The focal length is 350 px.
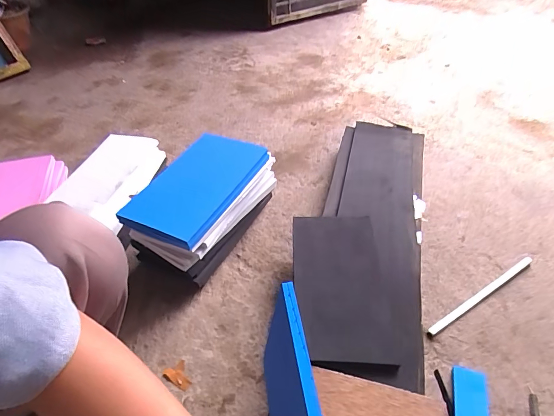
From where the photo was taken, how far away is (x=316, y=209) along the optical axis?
822 millimetres

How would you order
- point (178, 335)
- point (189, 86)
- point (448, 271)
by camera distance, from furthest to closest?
point (189, 86) → point (448, 271) → point (178, 335)

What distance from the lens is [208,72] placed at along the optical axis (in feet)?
4.584

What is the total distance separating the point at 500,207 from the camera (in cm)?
84.6

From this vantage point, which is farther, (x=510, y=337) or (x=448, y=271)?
(x=448, y=271)

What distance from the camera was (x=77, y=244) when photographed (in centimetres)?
28.3

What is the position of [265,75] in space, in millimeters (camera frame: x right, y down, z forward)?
(-45, -510, 1360)

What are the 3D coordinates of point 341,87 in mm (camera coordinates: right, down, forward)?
(237, -447, 1318)

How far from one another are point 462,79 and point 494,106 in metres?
0.227

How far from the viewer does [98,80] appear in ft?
4.390

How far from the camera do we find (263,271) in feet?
2.325

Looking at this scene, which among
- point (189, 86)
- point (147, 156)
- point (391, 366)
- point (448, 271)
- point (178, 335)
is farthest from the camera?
point (189, 86)

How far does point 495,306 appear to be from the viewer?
651 mm

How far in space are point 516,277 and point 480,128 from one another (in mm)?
574

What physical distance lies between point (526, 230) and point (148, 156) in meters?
0.855

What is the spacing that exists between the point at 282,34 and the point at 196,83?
1.985 feet

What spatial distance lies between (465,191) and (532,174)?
0.224 m

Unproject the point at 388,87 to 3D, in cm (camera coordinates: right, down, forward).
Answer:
(41.8, -45.5, 134.9)

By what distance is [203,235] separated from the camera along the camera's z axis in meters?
0.584

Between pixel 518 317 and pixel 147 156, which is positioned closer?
pixel 518 317

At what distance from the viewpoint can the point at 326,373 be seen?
0.506m

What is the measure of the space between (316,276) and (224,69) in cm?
105.6

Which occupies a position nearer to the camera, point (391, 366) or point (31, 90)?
point (391, 366)
